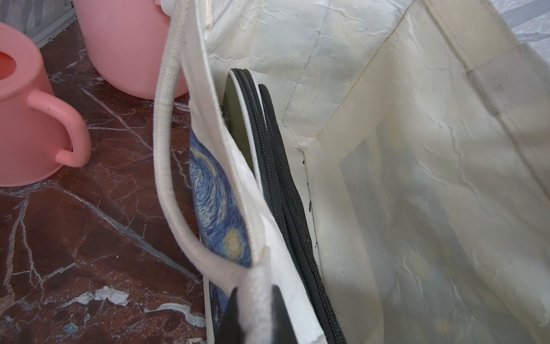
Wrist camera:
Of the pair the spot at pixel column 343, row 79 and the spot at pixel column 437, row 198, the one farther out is the spot at pixel column 343, row 79.
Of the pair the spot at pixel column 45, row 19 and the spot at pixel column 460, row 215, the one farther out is the spot at pixel column 45, row 19.
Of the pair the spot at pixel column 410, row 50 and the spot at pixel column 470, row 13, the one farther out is the spot at pixel column 410, row 50.
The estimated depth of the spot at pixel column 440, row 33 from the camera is 7.8 in.
